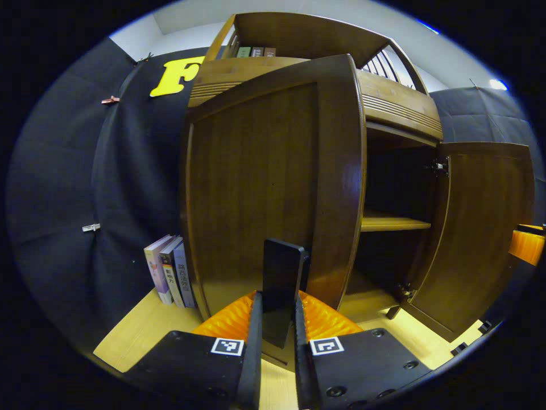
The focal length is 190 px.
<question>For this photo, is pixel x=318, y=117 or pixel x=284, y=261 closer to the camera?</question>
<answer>Pixel x=284, y=261</answer>
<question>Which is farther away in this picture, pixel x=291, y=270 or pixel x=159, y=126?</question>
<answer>Pixel x=159, y=126</answer>
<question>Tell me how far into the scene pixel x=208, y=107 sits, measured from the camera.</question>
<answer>0.22 metres</answer>
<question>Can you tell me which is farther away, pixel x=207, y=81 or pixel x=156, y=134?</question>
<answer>Pixel x=156, y=134</answer>
